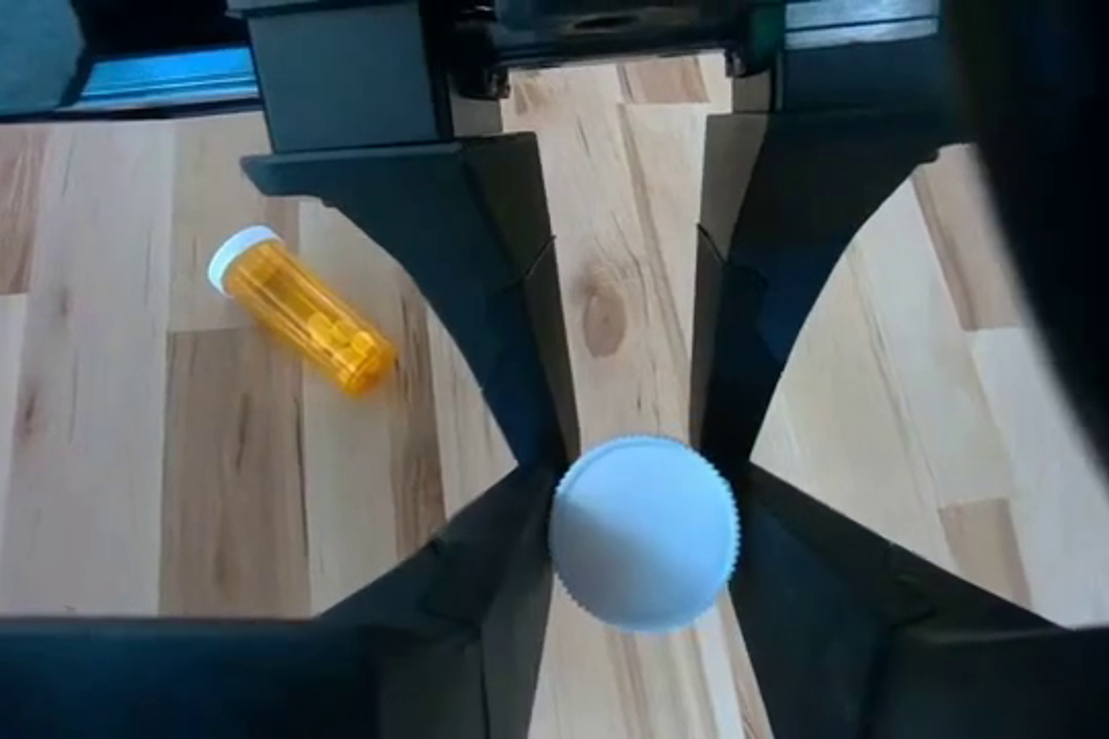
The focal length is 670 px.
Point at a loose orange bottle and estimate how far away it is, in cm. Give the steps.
Pixel: (300, 315)
Opposite edges: (226, 243), (379, 384)
Span in the image = sqrt((379 - 226)**2 + (384 - 243)**2) = 208 px
Physical span ~ 6.6 cm
Depth = focal length * physical span / span in the image = 670 * 6.6 / 208 = 21.3 cm
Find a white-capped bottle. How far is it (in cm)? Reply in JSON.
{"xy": [643, 538], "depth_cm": 8.9}
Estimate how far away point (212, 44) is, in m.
0.078
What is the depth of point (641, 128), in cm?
28.4
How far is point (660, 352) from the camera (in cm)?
25.1
